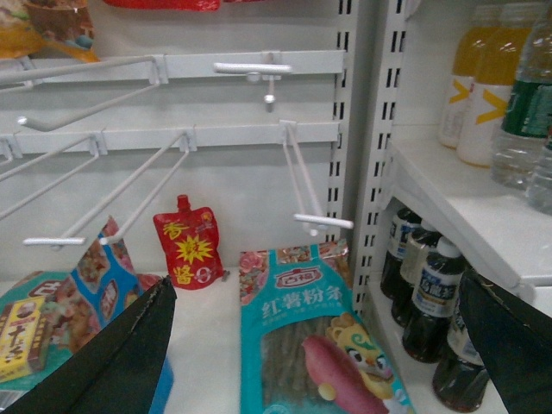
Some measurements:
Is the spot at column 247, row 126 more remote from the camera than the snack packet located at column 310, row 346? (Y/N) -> Y
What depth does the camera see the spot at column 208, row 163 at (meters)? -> Depth: 0.56 meters.
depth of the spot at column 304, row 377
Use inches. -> The depth is 16 inches.
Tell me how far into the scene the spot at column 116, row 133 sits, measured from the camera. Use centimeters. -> That's 50 centimeters.
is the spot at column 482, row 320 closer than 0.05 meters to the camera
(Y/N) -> N
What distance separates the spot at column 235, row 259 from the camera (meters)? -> Looks like 0.65 meters.
